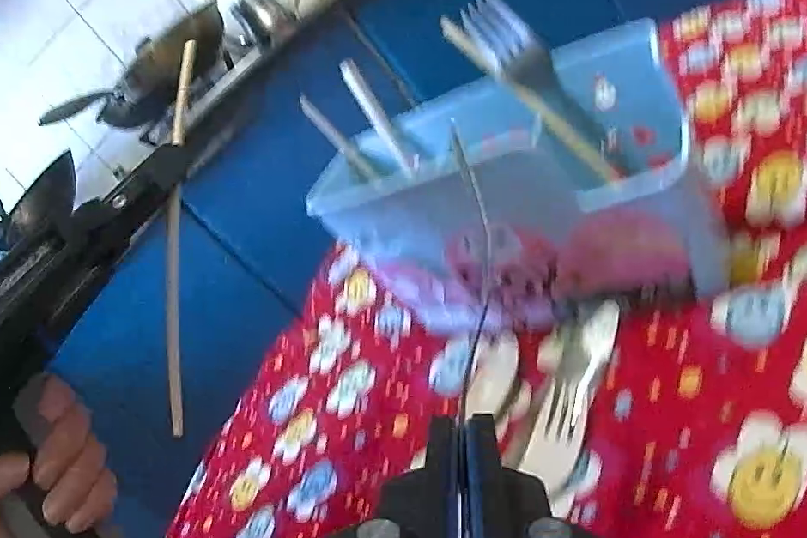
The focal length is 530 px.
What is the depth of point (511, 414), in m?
0.24
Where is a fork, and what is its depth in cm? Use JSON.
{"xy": [499, 31], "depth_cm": 22.1}
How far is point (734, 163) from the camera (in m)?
0.26
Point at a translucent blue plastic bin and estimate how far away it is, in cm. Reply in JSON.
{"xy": [571, 237], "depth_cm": 21.7}
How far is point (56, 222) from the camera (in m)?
0.14
